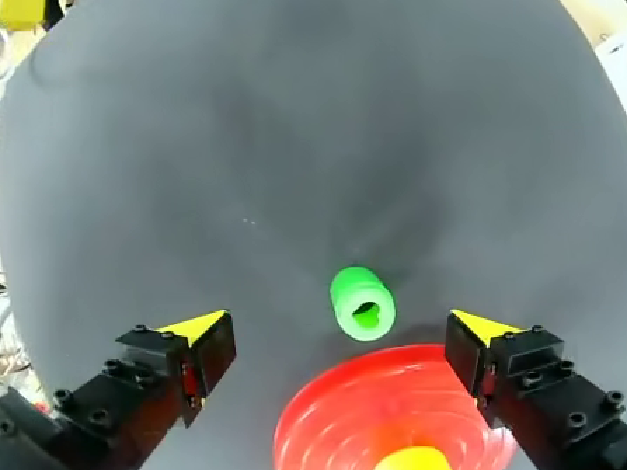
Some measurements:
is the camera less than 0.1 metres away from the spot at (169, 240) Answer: no
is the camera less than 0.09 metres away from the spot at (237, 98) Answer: no
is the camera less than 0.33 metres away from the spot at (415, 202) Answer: yes
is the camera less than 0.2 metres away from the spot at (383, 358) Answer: yes
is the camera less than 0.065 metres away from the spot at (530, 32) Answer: no
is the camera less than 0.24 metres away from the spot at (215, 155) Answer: yes
